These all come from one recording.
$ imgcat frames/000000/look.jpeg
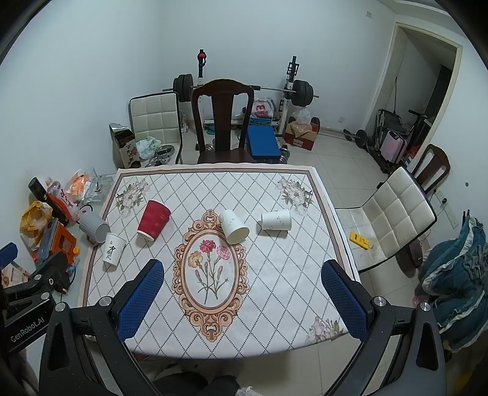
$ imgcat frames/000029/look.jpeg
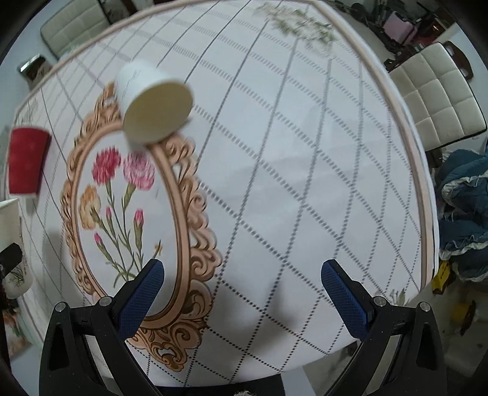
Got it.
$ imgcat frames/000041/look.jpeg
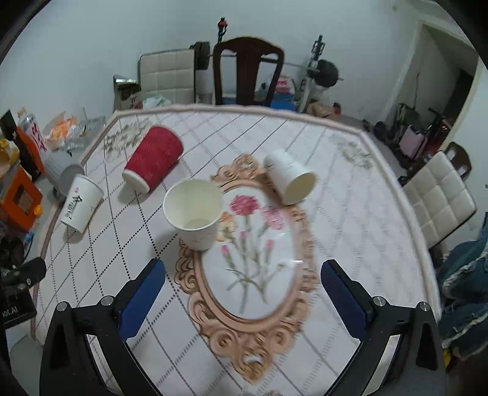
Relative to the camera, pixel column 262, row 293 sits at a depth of 0.24 m.
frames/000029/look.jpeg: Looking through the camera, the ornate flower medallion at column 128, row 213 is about 0.18 m away.
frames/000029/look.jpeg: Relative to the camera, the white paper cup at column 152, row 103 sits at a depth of 0.13 m.
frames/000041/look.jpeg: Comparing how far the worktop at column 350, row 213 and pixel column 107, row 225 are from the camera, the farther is the worktop at column 350, row 213.
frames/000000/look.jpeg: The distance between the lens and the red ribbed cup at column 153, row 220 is 0.53 m.
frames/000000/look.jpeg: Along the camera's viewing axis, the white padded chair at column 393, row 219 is 0.83 m out.
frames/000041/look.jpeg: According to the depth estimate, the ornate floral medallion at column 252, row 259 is 0.27 m from the camera.
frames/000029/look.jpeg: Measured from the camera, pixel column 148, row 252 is 0.18 m away.
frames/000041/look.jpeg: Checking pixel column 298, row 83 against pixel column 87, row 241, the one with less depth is pixel column 87, row 241.
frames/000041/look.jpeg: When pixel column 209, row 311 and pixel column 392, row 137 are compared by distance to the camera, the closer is pixel column 209, row 311.
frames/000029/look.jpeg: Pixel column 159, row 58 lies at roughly 0.19 m from the camera.
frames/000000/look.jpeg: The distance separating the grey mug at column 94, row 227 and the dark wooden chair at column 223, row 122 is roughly 1.06 m.
